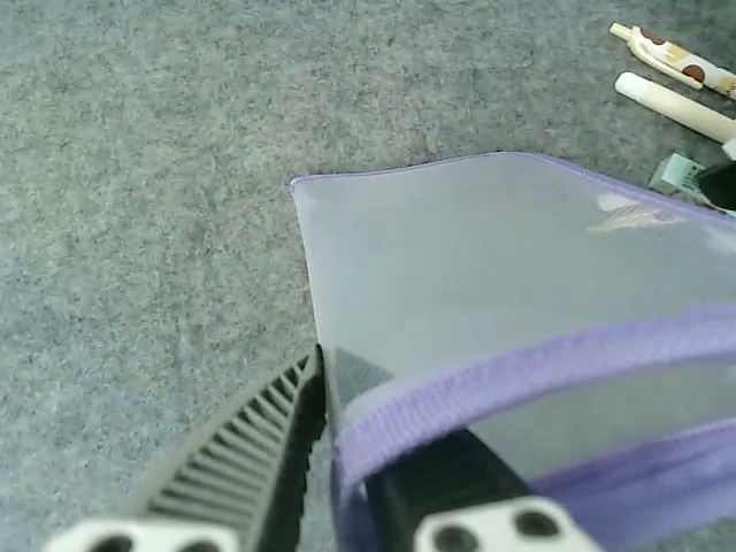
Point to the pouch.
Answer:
(495,265)

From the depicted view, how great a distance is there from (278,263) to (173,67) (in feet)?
0.443

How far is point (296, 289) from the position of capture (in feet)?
0.909

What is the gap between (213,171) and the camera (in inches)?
11.47

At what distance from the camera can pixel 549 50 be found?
0.297 m

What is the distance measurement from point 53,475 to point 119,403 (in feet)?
0.156

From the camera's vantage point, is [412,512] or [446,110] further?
[446,110]

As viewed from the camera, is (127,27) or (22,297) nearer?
(22,297)

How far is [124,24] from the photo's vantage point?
312 millimetres

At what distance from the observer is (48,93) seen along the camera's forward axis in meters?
0.305

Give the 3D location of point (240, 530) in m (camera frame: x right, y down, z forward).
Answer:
(-0.018, 0.036, 0.073)

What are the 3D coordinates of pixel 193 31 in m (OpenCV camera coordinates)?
(-0.102, -0.145, 0.309)

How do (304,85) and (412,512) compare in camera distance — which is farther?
(304,85)

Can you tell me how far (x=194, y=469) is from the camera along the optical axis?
8.6cm

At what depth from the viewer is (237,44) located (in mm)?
306

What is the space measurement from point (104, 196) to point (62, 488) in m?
0.155

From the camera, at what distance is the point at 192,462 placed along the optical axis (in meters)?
0.087

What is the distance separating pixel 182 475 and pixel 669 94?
0.302 m
